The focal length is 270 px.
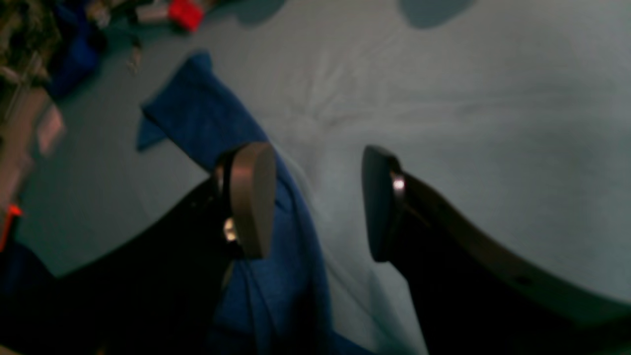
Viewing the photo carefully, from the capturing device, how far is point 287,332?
19.8cm

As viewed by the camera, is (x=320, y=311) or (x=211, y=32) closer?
(x=320, y=311)

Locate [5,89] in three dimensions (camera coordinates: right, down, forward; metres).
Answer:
(-0.812, -0.231, 0.688)

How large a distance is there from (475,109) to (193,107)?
29.4cm

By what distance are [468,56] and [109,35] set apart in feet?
1.939

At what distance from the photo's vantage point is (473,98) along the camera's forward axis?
0.195 meters

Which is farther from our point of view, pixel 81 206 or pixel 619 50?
pixel 81 206

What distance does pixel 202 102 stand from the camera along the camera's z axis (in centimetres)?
31.7

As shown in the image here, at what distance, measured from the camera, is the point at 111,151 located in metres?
0.378

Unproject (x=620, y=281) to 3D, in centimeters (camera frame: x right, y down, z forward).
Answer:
(15.8, 5.4, 13.7)

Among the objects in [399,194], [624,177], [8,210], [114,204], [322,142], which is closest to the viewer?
[399,194]

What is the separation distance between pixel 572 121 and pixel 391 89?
0.391 feet

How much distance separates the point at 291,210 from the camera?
0.739ft

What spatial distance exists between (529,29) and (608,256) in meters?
0.157

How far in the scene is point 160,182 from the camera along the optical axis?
312 mm

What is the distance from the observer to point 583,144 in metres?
0.160

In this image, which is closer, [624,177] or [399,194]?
[399,194]

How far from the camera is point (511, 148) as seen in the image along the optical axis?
0.175 meters

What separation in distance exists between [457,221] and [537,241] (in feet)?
0.427

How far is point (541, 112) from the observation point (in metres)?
0.174

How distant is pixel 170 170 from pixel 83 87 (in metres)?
0.338

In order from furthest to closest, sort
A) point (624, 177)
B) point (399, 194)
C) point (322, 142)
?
point (322, 142) > point (624, 177) > point (399, 194)

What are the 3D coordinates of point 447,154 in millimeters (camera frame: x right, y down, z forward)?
(93, -17, 191)
